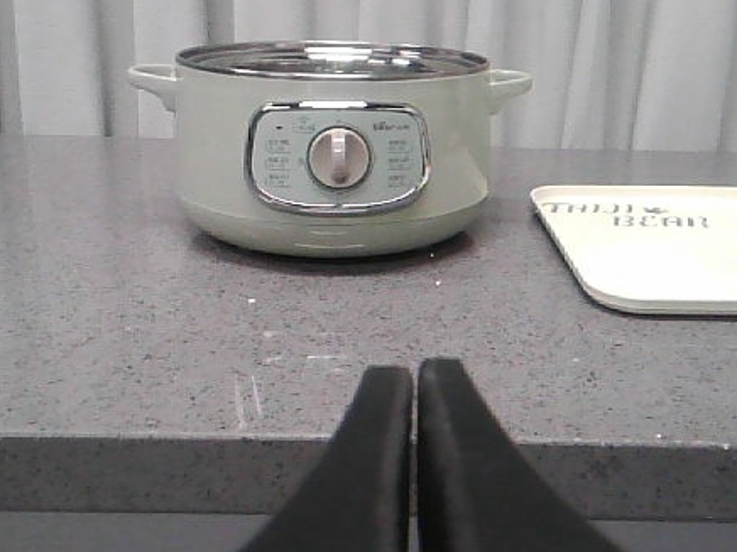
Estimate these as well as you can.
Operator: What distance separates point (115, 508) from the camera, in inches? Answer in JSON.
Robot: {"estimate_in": 15.9}
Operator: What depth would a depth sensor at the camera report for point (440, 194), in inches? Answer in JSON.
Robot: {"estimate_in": 22.7}
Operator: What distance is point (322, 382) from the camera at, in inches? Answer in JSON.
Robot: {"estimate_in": 17.1}
